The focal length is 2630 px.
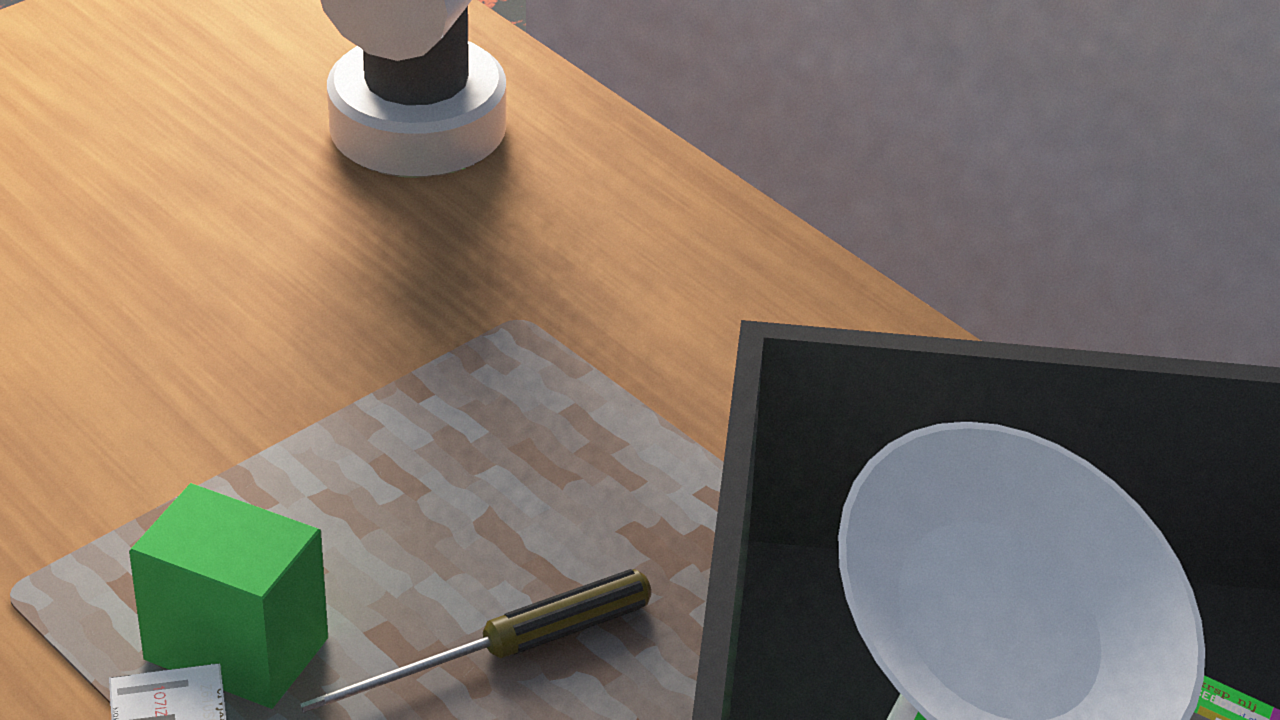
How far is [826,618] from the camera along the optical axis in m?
1.134

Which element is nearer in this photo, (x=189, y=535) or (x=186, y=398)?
(x=189, y=535)

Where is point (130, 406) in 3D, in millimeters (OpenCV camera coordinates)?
(-240, 22, 1236)

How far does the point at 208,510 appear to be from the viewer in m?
1.085

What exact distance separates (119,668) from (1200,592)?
0.468 metres

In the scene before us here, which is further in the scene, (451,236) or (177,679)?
(451,236)

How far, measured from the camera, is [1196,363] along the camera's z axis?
3.575 feet

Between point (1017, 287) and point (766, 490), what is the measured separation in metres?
0.425

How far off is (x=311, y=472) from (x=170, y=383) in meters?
0.096

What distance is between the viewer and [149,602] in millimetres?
1081

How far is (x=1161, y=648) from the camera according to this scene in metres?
0.998

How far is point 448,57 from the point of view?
4.469 ft

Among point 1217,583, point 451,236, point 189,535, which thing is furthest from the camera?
point 451,236

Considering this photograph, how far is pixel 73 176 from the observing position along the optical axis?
137.6 cm

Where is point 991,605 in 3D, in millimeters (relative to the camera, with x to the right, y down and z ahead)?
(133, 93, 995)

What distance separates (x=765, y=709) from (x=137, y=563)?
0.265 meters

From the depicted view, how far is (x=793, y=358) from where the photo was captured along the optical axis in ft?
3.611
